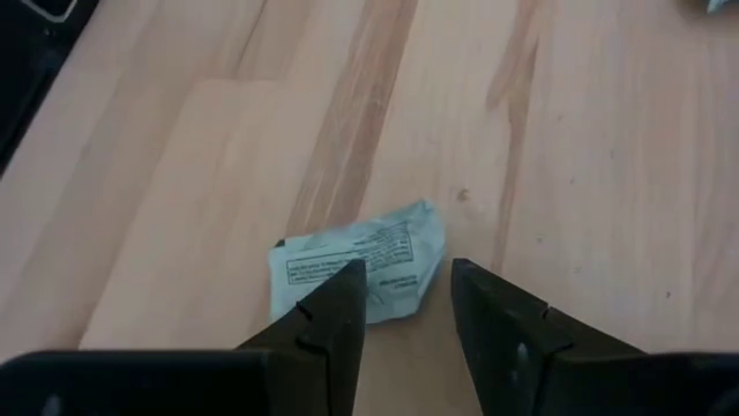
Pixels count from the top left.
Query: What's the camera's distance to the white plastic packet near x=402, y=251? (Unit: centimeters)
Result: 10.7 cm
